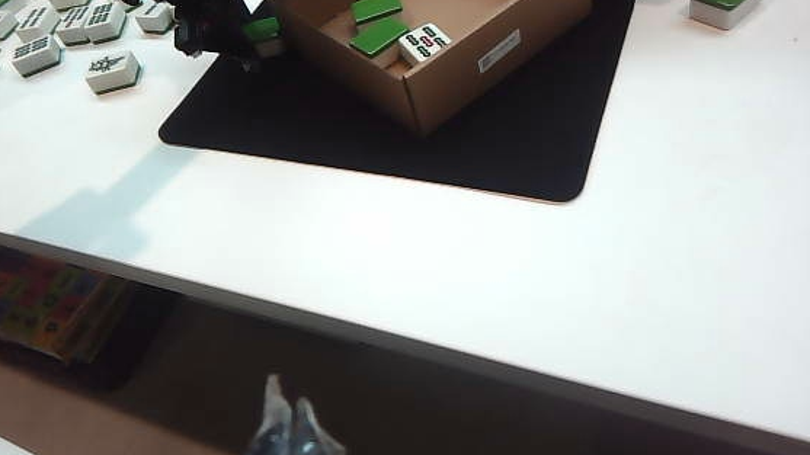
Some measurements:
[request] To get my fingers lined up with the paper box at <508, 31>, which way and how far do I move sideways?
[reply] 11.5 cm right
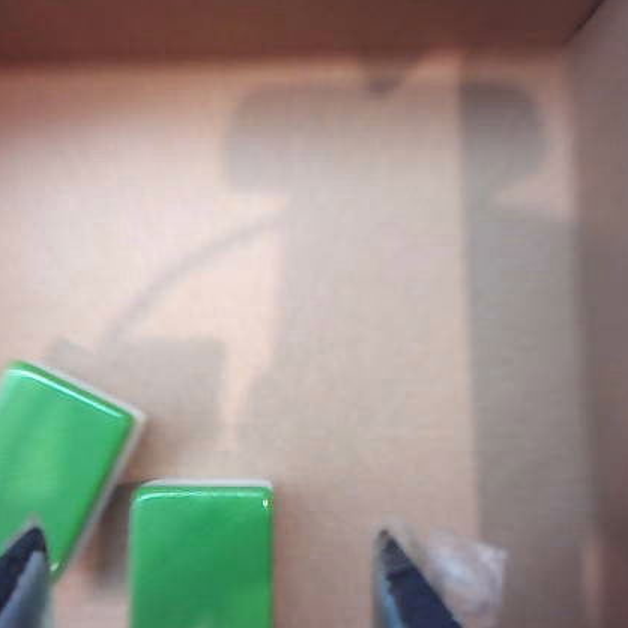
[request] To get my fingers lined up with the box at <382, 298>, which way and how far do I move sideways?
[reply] 3.7 cm right
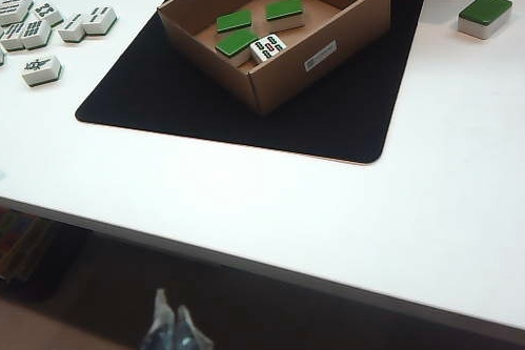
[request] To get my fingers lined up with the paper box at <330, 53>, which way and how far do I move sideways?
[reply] 11.8 cm right
